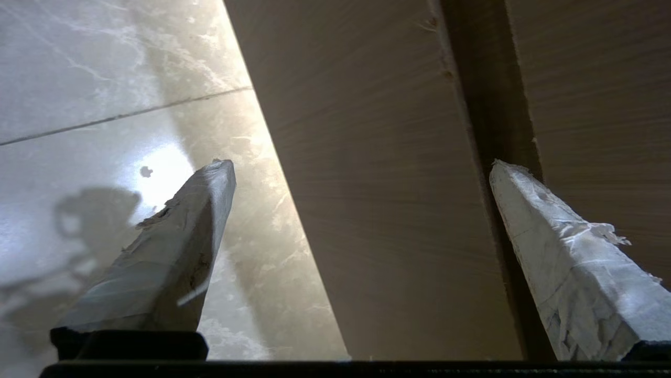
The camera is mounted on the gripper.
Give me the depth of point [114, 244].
0.481 meters
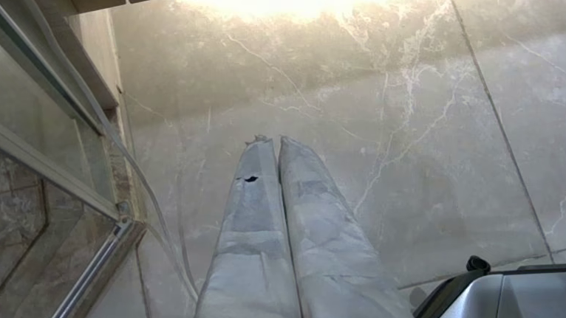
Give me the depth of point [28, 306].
0.597 meters
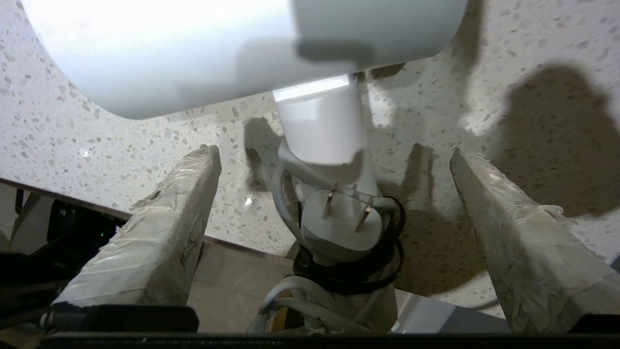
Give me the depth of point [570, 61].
0.140 meters
